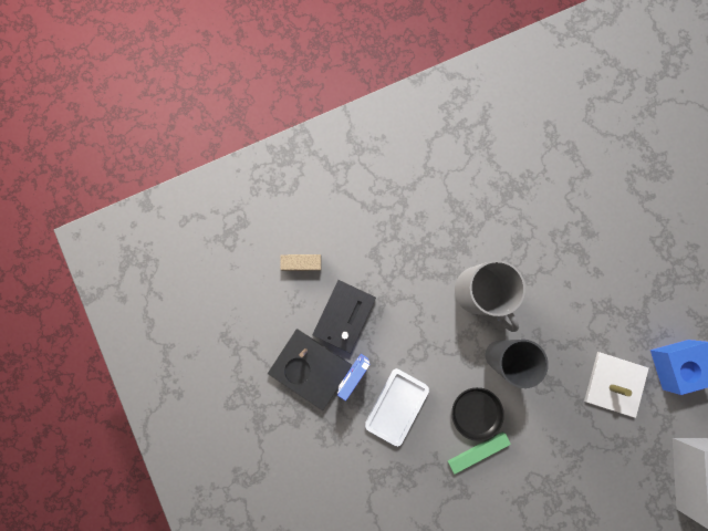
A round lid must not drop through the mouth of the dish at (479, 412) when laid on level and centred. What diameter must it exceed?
Around 0.08 m
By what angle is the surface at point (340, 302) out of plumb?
Around 90°
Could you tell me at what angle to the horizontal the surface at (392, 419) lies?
Around 0°
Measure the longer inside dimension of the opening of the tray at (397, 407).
Around 0.10 m
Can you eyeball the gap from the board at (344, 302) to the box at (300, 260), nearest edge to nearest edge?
Around 0.03 m
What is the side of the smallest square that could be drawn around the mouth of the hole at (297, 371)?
Around 0.04 m
